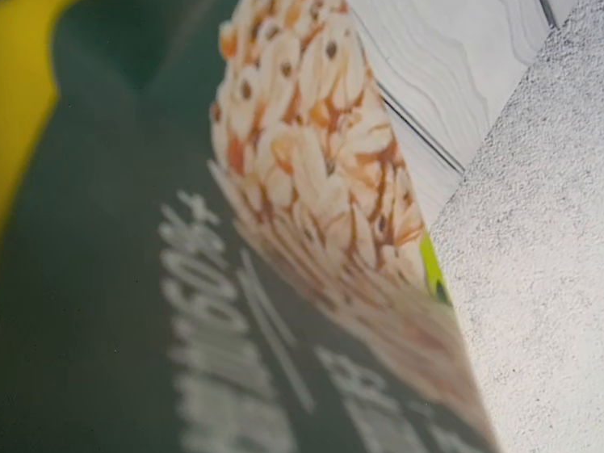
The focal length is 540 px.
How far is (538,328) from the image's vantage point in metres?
0.472

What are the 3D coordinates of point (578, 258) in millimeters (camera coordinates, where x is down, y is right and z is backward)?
(28, 239, -461)

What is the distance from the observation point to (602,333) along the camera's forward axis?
461 mm

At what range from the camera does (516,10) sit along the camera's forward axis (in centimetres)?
44.2

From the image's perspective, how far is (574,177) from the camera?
45.7 centimetres

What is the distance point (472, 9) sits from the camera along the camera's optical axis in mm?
437

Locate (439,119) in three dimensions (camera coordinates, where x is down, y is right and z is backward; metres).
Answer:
(-0.082, 0.117, -0.465)

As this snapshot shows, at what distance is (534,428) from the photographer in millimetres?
478

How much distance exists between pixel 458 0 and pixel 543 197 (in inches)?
6.55

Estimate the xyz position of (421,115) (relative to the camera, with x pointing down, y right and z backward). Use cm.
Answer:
(-8.5, 10.2, -46.3)

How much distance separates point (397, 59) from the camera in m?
0.445

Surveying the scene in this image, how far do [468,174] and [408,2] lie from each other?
141mm

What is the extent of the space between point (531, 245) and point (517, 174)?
59 millimetres

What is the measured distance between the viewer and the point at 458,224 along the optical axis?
1.575 ft

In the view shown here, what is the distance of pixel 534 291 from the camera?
0.470 m
